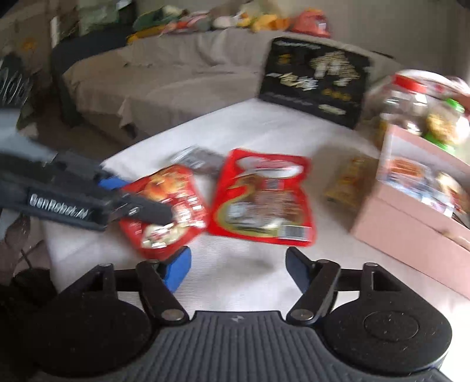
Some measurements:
**the red snack packet at (260, 203), width**
9.2 cm.

**Measure the box at (405, 228) to the red snack packet at (260, 203), straight line.**
14.1 cm.

**Where along the depth axis is the red snack packet at (260, 203), counting from the camera?**
20.6 cm.

